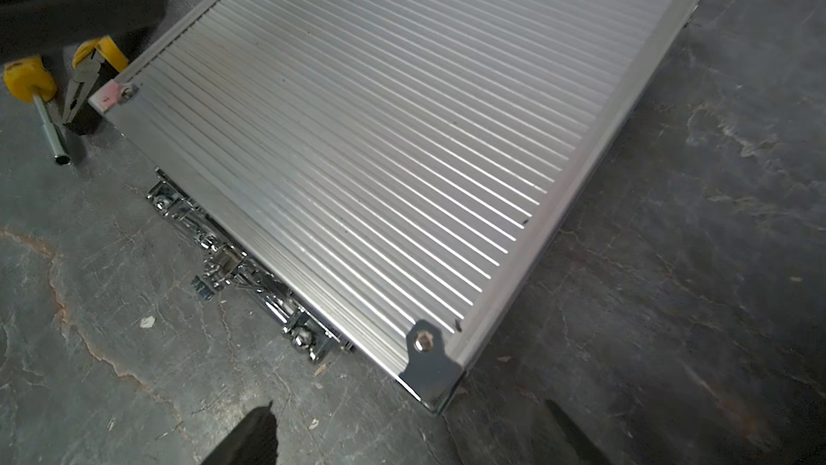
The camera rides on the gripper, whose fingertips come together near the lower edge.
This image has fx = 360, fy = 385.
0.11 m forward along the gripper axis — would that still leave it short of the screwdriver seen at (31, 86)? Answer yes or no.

yes

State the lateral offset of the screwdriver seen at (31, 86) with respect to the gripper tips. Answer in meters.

Something like 0.268 m to the left.

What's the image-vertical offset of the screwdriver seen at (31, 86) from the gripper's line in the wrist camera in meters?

Roughly 0.059 m up.

